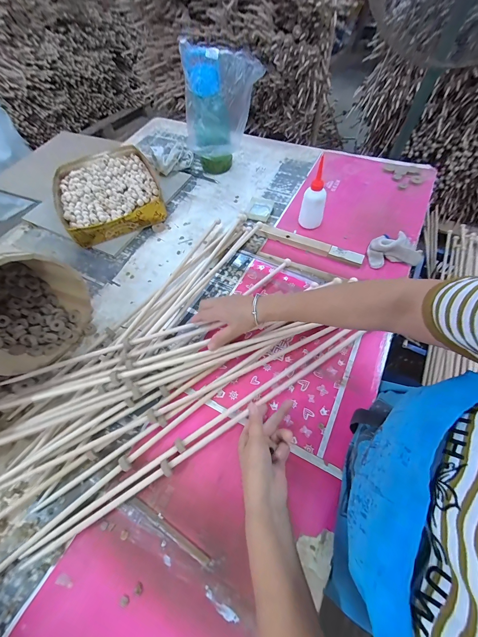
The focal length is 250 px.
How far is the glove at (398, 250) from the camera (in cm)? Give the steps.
Edges: (366, 254), (421, 251)
Physical size ~ 13.5 cm
Apparent size = sqrt((421 - 366)**2 + (254 - 251)**2) = 55 px
Distance = focal length * physical size / apparent size = 250 * 13.5 / 55 = 61.4 cm
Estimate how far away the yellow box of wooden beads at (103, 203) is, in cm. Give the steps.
Edges: (56, 212), (156, 176)
Physical size ~ 33.6 cm
Apparent size = sqrt((156 - 56)**2 + (212 - 176)**2) = 106 px
Distance = focal length * physical size / apparent size = 250 * 33.6 / 106 = 79.2 cm
